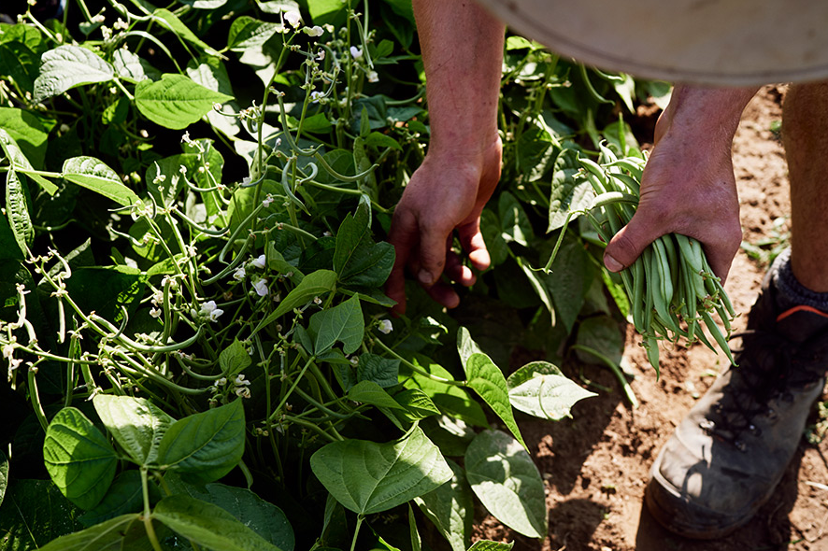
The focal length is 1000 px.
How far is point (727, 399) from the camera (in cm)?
92.9
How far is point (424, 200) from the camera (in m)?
0.758
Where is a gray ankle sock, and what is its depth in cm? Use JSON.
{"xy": [807, 296], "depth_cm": 88.3}
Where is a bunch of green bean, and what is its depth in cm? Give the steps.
Location: (661, 264)
Endpoints: (600, 146), (730, 359)
Span in the image = √((730 − 600)² + (359 − 146)²) = 250 px
Real span ≈ 17.9 cm
Depth = focal length × real span ÷ span in the image = 1000 × 17.9 ÷ 250 = 71.6 cm
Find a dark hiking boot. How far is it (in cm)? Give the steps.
Location: (747, 420)
Endpoints: (676, 532), (819, 310)
Span in the image = √((819 − 676)² + (532 − 310)²) = 264 px
Real span ≈ 23.9 cm
Depth = focal length × real span ÷ span in the image = 1000 × 23.9 ÷ 264 = 90.5 cm
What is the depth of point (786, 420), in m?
0.922
